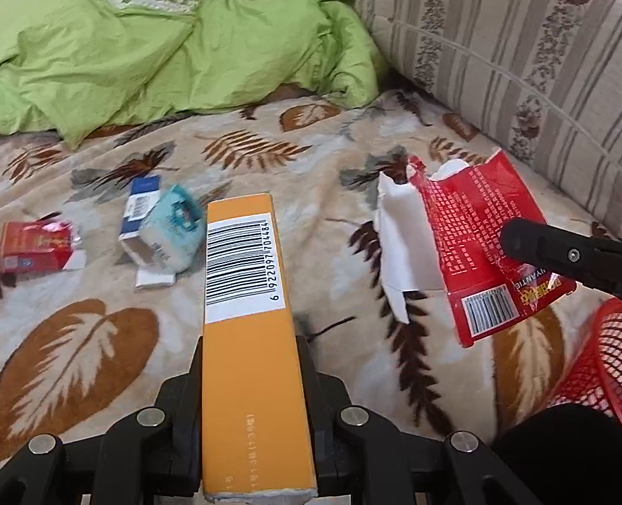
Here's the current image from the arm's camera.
What's the distance to the leaf-patterned blanket at (66, 345) from the camera position?
A) 14.6 centimetres
B) 21.9 centimetres
B)
What's the z-distance of the long orange box at (246, 333) from the camera?
A) 8.9 centimetres
B) 4.2 centimetres
A)
Between the red carton at (470, 238) and the leaf-patterned blanket at (66, 345), what's the distance?
A) 27.2 centimetres
B) 12.7 centimetres
C) 58.5 centimetres
D) 5.9 centimetres
A)
Distance of the crumpled green duvet at (137, 56) from the lens?
A) 73.4 centimetres
B) 36.2 centimetres
C) 51.5 centimetres
D) 104.6 centimetres
C)
How far away from the viewer does the spot at pixel (8, 118) sit?
A) 27.8 centimetres
B) 42.6 centimetres
B)
Need the closer of the teal tissue packet at (173, 227) and the red carton at (470, 238) to the camera.
A) the teal tissue packet
B) the red carton
B)
Is the small red pack at (34, 247) at a shallower depth than the spot at pixel (435, 125)?
A) Yes
B) No
A)
